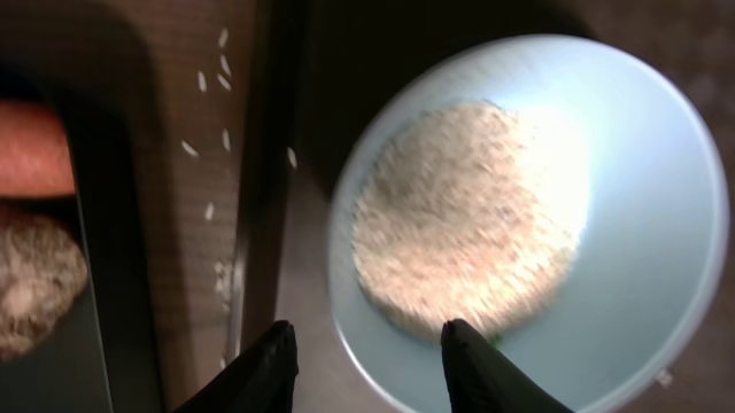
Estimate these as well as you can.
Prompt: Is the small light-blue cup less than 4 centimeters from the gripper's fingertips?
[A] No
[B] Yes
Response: A

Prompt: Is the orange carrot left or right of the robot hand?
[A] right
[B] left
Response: B

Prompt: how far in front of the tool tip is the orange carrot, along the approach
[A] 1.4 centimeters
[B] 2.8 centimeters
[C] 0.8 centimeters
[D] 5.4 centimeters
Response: B

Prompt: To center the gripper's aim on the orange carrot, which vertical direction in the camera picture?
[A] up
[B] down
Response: A

